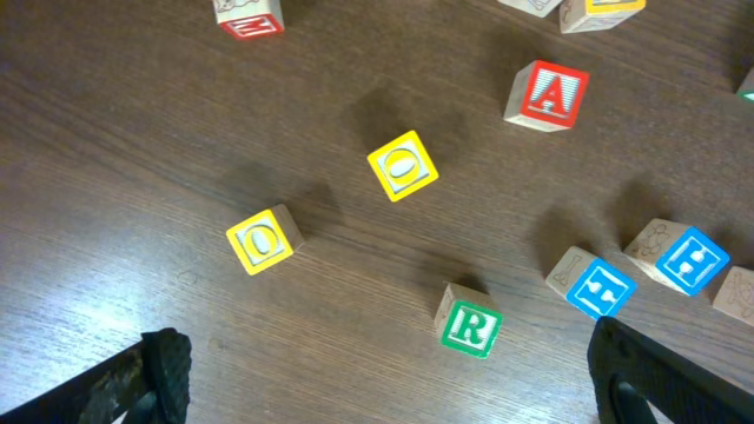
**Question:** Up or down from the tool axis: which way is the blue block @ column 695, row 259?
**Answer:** down

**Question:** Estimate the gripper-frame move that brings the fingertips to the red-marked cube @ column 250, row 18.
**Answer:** left 6.9 cm / up 7.6 cm / forward 16.3 cm

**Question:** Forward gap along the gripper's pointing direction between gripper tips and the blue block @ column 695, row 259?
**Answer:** 10.8 cm

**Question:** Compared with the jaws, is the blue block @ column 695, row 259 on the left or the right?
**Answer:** right

